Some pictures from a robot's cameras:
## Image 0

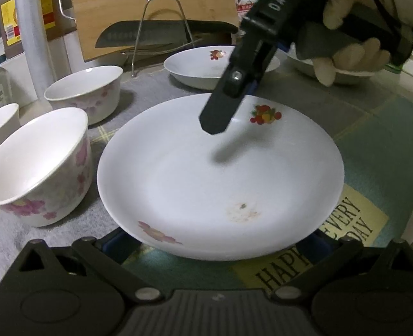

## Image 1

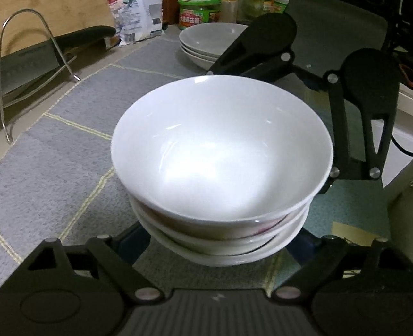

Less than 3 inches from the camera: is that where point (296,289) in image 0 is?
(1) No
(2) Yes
2

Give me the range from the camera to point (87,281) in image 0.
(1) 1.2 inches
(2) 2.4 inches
2

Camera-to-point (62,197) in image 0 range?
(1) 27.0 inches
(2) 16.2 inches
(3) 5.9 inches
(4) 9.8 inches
3

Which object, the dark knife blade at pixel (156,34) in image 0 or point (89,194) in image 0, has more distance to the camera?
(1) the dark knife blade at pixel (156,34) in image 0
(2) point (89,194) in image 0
1

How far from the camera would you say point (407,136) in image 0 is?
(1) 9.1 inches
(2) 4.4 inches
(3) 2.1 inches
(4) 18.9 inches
1

